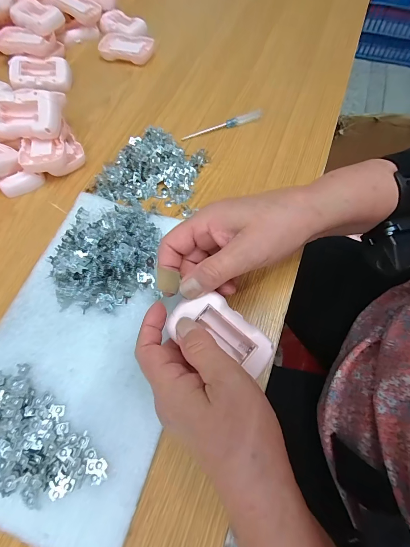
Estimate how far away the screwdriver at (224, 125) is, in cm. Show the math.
Edges: (181, 140), (261, 113)
Real size parallel to the image plane ≈ 12.0 cm
Size in pixels = sqrt((261 - 181)^2 + (140 - 113)^2) = 84 px
Focal length ≈ 280 px
Distance from the camera = focal length * real size / size in pixels = 280 * 12.0 / 84 = 40.0 cm
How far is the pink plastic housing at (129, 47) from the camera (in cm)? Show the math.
Edges: (98, 46), (153, 52)
Real size parallel to the image plane ≈ 9.7 cm
Size in pixels = sqrt((153 - 98)^2 + (52 - 46)^2) = 55 px
Distance from the camera = focal length * real size / size in pixels = 280 * 9.7 / 55 = 49.4 cm
